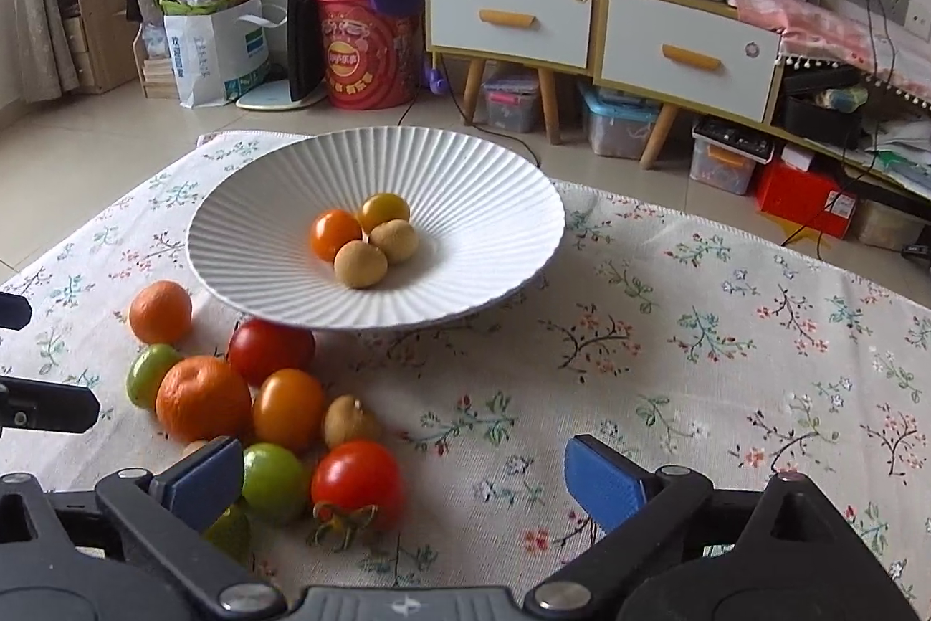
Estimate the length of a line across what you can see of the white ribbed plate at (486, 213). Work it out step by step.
Actual size ≈ 20.0 cm
Edge pixels: (187, 239), (564, 217)
Apparent size = √((564 - 187)² + (239 - 217)²) = 378 px
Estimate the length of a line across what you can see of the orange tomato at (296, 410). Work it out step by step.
Actual size ≈ 2.8 cm
Edge pixels: (256, 398), (322, 418)
Apparent size = √((322 - 256)² + (418 - 398)²) = 69 px
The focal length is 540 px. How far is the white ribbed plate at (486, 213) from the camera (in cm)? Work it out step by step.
Distance from the camera = focal length · actual size / apparent size = 540 · 20.0 / 378 = 28.6 cm
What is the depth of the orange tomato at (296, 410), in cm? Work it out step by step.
Distance from the camera = focal length · actual size / apparent size = 540 · 2.8 / 69 = 21.9 cm
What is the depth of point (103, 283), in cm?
31.5
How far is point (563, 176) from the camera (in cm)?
103.2
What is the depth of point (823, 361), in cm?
23.7
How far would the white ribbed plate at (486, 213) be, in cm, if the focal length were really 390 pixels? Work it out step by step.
Distance from the camera = focal length · actual size / apparent size = 390 · 20.0 / 378 = 20.6 cm
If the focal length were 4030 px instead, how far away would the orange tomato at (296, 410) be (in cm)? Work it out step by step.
Distance from the camera = focal length · actual size / apparent size = 4030 · 2.8 / 69 = 163.5 cm
